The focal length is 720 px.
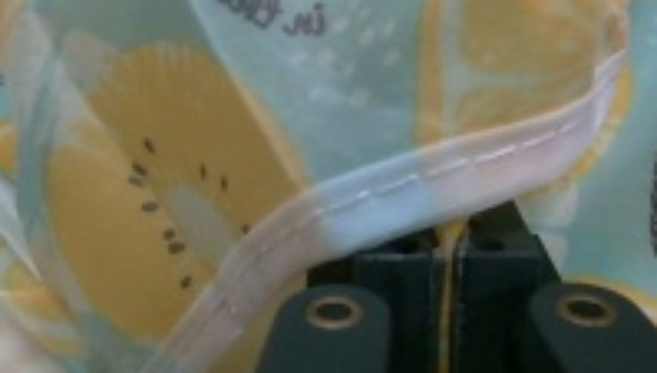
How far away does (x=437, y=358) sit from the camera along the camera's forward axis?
0.276 ft

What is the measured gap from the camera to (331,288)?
3.05 inches

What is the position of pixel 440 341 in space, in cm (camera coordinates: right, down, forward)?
(1.3, 1.8, 8.5)

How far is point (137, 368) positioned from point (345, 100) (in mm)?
47

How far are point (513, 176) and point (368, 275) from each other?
23mm

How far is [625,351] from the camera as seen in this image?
6.4 cm

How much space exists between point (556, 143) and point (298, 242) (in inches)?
1.37

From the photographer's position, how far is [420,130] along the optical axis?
0.286 feet

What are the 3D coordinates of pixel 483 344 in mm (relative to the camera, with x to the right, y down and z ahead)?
(17, 18, 80)

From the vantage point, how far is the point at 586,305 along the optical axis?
0.239 ft

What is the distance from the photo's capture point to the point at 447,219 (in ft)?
0.29

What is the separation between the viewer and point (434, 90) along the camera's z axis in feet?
0.29

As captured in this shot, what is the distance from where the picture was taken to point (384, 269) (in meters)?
0.08

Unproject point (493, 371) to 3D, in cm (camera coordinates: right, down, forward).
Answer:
(1.8, 2.1, 8.0)

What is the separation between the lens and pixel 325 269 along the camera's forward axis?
0.09 meters
